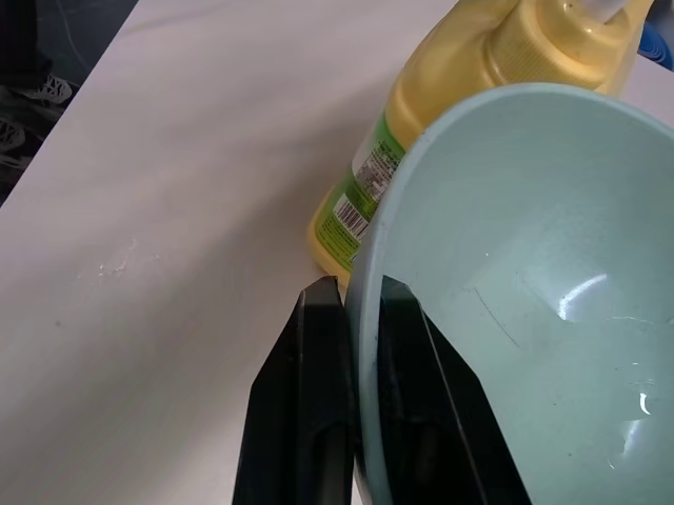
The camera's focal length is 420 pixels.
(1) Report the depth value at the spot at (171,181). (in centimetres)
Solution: 24.4 cm
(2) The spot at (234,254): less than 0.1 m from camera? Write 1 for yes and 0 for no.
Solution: 0
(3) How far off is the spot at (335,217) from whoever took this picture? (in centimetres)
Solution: 20.4 cm
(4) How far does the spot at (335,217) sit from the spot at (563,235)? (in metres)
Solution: 0.101 m
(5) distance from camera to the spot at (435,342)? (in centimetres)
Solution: 6.9 cm
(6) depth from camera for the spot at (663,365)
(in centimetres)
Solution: 14.2 cm
